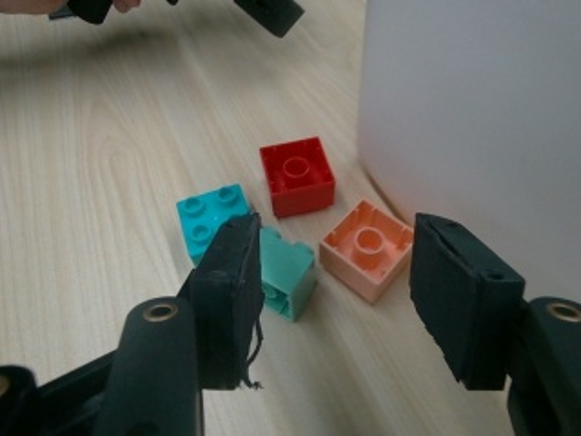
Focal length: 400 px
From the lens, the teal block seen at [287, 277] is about 15 cm away.
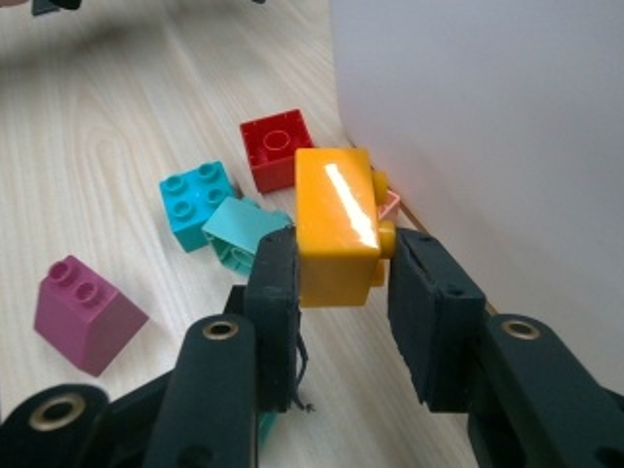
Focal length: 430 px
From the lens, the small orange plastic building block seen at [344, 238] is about 10 cm away.
